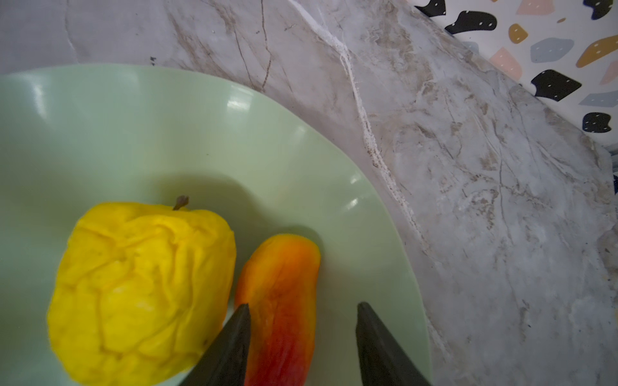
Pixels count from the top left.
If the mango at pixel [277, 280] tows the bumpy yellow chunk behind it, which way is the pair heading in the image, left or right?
right

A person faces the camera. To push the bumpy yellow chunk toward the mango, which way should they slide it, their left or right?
left

